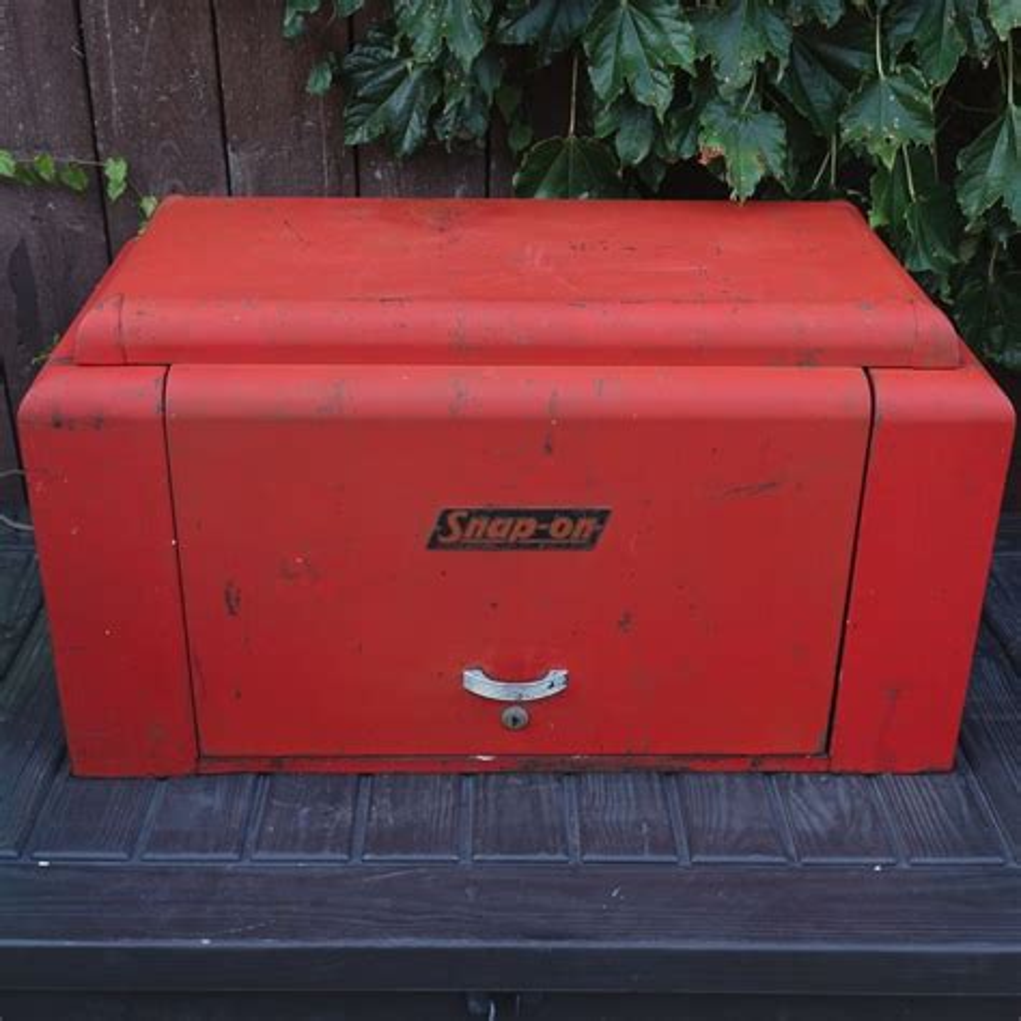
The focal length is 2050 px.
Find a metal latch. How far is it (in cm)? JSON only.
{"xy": [515, 688], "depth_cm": 142.7}
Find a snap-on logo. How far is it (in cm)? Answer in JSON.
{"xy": [518, 528], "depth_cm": 138.3}
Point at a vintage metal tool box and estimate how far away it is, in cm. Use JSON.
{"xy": [511, 494], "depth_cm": 137.1}
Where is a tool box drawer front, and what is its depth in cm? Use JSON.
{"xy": [511, 554], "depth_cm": 139.4}
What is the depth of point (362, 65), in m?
1.735
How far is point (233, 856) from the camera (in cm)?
140.4
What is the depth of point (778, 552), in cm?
139.5
